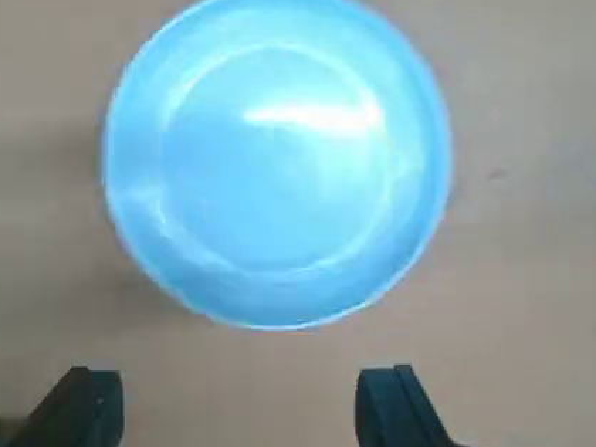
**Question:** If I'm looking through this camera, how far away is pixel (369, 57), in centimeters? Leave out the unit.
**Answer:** 32.0

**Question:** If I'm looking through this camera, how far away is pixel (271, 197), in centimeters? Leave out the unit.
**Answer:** 33.5

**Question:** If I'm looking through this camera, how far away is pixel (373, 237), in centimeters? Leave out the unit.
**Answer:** 34.2

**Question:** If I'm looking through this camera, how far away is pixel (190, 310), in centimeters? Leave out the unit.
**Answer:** 34.9

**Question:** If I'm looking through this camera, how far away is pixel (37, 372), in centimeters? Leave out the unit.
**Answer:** 34.5

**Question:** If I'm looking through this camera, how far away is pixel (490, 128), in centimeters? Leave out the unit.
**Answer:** 35.0

